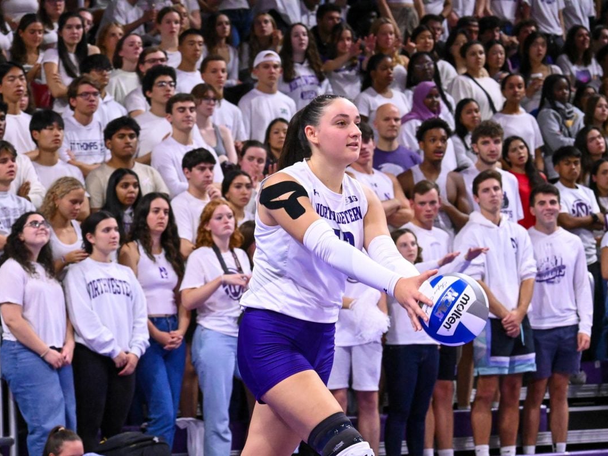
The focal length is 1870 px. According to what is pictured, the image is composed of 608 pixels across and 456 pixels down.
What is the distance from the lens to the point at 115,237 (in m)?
13.3

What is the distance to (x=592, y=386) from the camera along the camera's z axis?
685 inches

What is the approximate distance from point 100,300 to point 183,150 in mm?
3450

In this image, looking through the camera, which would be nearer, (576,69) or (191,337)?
(191,337)

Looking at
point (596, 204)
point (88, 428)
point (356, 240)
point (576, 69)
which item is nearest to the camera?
point (356, 240)

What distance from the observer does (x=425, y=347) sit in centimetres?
1424

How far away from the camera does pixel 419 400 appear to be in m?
14.3

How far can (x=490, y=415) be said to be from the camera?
1489 cm

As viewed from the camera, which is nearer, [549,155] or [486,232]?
[486,232]

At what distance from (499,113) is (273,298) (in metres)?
13.8

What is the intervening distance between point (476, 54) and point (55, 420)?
11.2 meters

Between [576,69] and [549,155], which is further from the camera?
[576,69]

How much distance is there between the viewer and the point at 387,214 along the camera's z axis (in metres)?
16.0

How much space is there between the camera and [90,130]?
16.4 meters

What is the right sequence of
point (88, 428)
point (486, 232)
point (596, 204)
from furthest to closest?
point (596, 204) > point (486, 232) > point (88, 428)

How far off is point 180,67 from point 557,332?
543 centimetres

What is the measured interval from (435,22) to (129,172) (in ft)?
34.0

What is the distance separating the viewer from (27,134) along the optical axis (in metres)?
15.9

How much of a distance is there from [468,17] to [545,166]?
3777mm

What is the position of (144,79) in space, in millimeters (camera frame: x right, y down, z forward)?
(-1489, -1385, 17421)

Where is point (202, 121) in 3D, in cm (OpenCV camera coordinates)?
(-96, -100, 1754)

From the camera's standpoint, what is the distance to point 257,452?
7.54 meters

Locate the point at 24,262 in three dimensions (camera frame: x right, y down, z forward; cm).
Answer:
(-189, 23, 1266)
